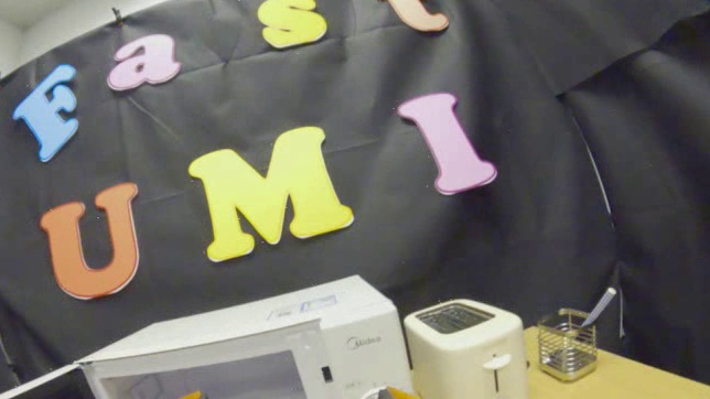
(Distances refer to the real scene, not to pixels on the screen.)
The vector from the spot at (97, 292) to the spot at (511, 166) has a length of 1119 mm.
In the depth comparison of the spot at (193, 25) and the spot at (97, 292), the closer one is the spot at (97, 292).
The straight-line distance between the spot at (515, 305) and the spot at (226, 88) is 993 mm.
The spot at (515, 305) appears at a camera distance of 795 mm.
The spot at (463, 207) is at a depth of 843 mm.
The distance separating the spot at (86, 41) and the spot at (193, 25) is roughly 383 mm.
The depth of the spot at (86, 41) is 819 mm.
